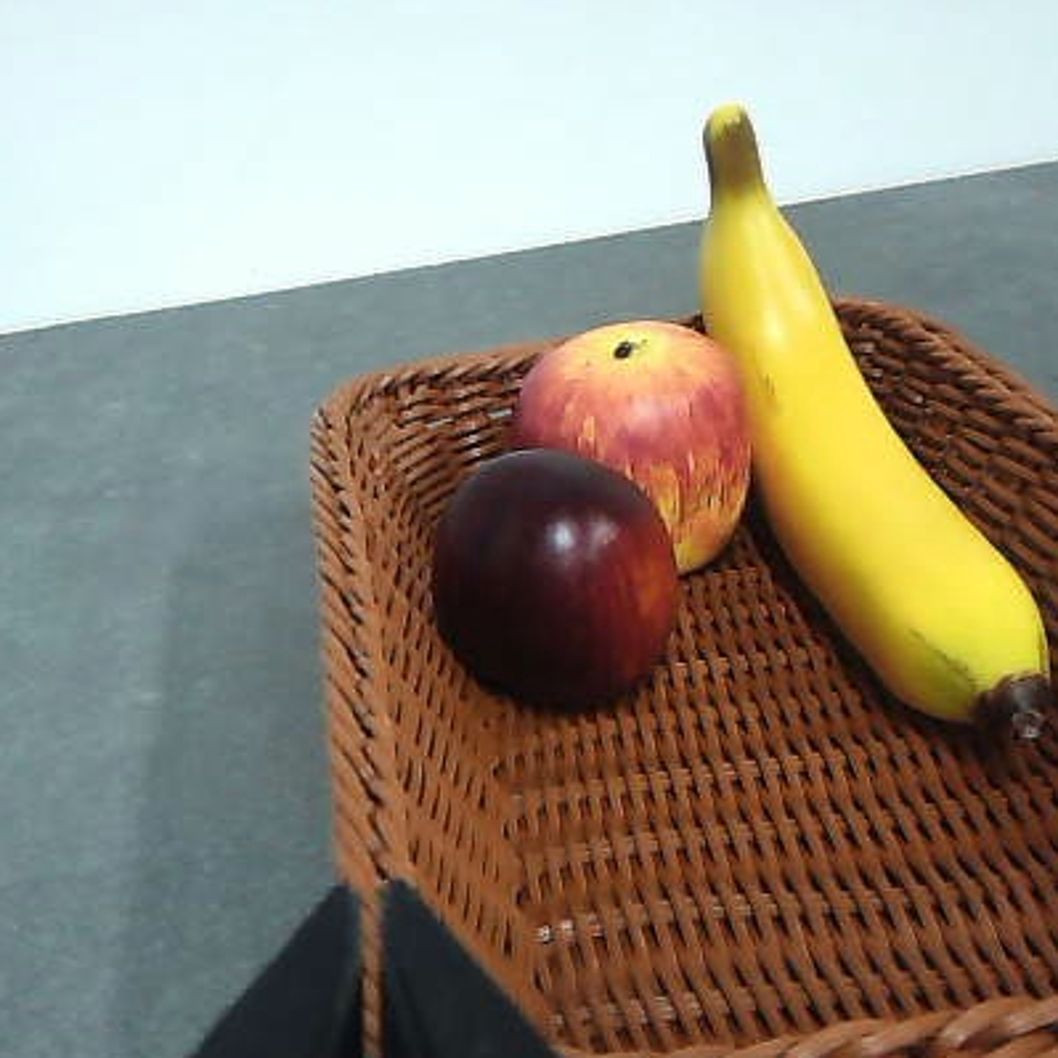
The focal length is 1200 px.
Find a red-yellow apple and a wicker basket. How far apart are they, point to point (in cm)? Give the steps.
Red-yellow apple: at (637, 396), depth ≈ 32.9 cm
Wicker basket: at (820, 921), depth ≈ 25.6 cm
Offset across the image ≈ 12.8 cm
Depth offset = 32.9 - 25.6 = 7.3 cm
Distance = √(offset across the image² + depth offset²) = √(12.8² + 7.3²) = 14.7 cm
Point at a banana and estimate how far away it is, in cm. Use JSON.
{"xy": [926, 600], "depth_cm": 28.4}
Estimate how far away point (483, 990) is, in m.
0.097
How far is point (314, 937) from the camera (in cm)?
10.8
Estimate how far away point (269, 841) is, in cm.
31.1
